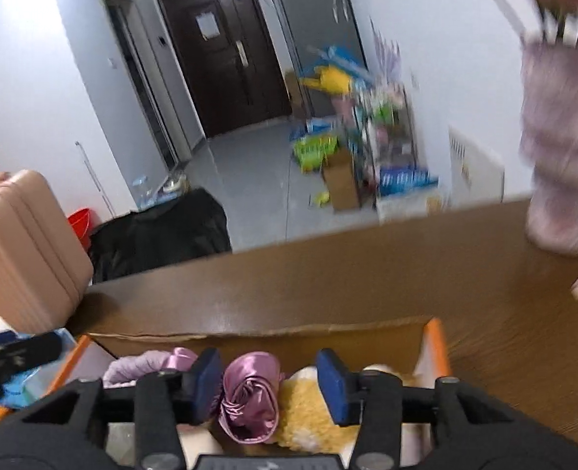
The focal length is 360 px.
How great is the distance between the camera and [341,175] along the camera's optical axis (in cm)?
198.6

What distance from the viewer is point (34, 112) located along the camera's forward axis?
221.7cm

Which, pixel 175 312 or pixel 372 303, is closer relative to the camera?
pixel 372 303

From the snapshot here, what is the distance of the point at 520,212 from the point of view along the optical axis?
0.435 metres

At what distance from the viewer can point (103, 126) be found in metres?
2.393

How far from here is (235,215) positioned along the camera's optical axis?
2478 mm

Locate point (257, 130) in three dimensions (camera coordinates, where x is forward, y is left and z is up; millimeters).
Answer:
(4425, 383, 1315)

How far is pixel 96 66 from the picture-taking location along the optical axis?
2.359 meters

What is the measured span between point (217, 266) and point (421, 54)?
52.48 inches

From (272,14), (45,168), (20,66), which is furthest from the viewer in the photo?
(272,14)

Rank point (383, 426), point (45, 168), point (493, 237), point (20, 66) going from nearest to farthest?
point (383, 426), point (493, 237), point (20, 66), point (45, 168)

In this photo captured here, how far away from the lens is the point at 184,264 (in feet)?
1.755

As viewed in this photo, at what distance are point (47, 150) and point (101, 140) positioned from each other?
1.716ft

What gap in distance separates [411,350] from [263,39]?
4507 mm

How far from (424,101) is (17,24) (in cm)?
285.6

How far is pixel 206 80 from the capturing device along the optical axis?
4.248 metres

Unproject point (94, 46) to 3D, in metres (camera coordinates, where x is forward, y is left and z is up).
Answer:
(2.357, 1.536, 1.580)

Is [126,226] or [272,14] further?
[272,14]

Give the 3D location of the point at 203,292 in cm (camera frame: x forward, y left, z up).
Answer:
(46.0, 11.1, -7.4)

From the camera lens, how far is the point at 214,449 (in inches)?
9.04

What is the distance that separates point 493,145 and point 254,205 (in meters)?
1.811

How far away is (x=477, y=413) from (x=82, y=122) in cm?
287.1
